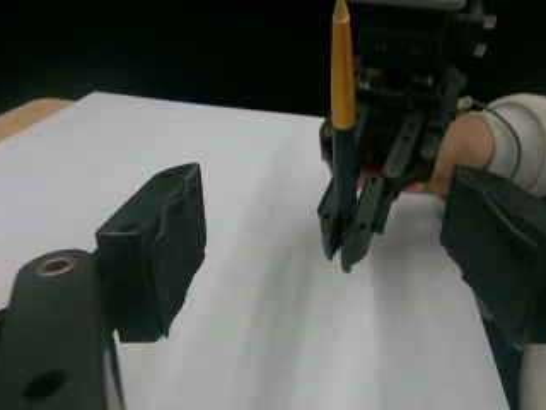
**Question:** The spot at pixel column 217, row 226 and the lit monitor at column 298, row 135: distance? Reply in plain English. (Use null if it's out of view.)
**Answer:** null

